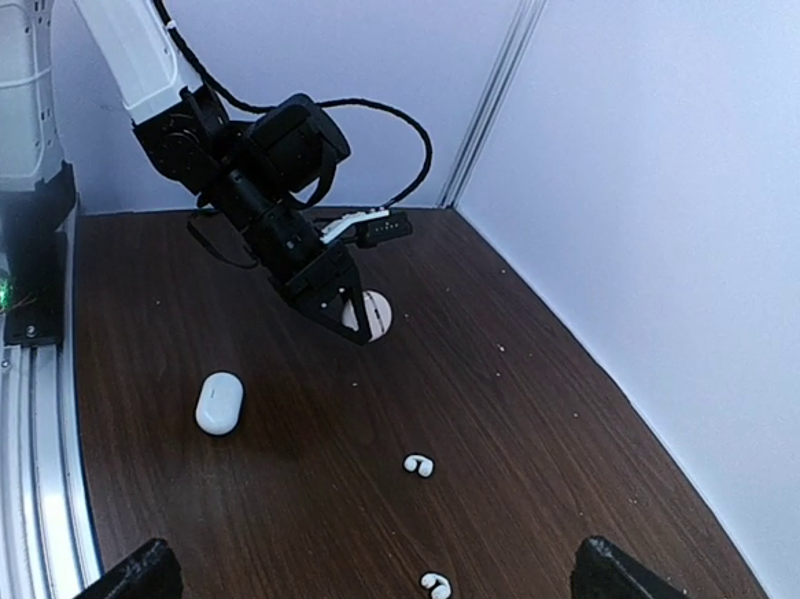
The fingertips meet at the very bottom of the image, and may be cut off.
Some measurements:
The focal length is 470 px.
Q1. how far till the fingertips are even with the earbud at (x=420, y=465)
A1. 0.288 m

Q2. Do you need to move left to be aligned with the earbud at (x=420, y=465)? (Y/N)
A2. N

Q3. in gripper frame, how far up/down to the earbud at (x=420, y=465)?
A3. down: 0.215 m

